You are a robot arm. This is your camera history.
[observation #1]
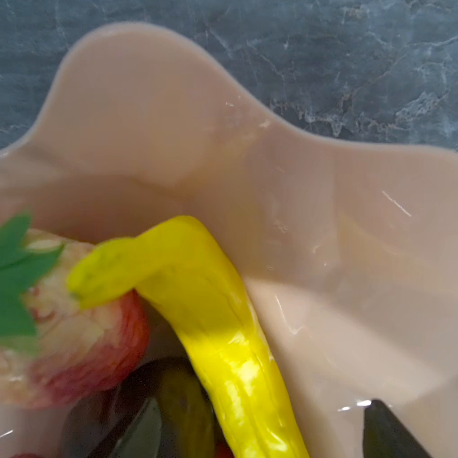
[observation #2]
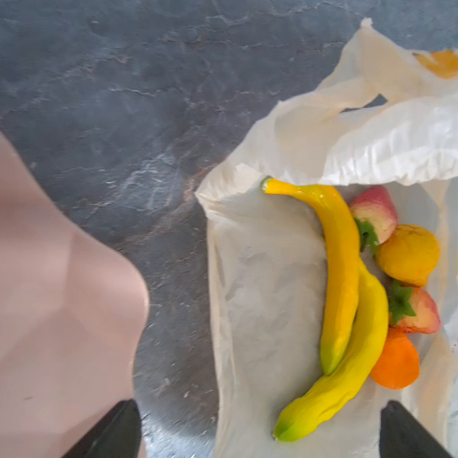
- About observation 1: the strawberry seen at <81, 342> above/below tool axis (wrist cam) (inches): up 1.2
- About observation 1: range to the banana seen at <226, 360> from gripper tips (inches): 1.1
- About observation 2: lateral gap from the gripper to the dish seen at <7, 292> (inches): left 5.3
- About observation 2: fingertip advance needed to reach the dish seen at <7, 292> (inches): 3.1
